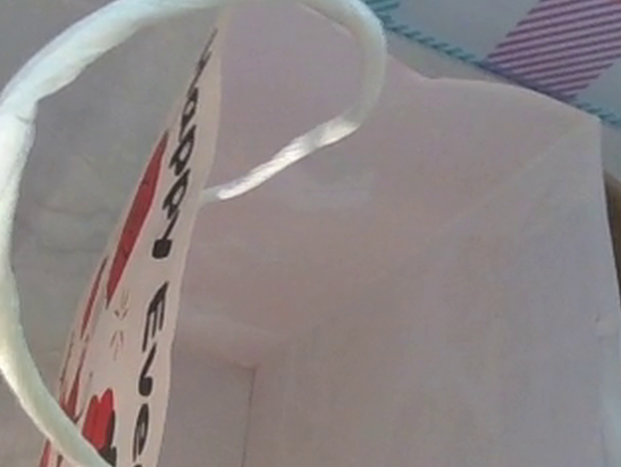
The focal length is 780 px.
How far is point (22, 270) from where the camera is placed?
417mm

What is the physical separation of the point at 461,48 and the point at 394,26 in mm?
58

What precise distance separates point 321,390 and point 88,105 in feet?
0.807

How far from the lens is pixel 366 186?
27.9 centimetres

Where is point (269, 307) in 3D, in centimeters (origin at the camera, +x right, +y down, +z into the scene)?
(-2.0, 3.6, 38.1)

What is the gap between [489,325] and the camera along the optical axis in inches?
9.88

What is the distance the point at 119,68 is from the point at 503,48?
32.0cm

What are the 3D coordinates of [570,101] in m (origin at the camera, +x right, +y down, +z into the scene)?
(0.215, -0.108, 0.710)

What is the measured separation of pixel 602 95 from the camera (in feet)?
2.310

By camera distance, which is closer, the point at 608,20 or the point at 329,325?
the point at 329,325

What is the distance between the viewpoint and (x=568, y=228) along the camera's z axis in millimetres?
231

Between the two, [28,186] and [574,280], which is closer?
[574,280]

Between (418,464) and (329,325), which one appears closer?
(418,464)

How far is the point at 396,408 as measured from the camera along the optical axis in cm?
28.8

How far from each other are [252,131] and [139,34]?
0.991 feet

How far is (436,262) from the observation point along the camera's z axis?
0.292 m

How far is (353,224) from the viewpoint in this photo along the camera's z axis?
11.93 inches

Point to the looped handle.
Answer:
[14,190]
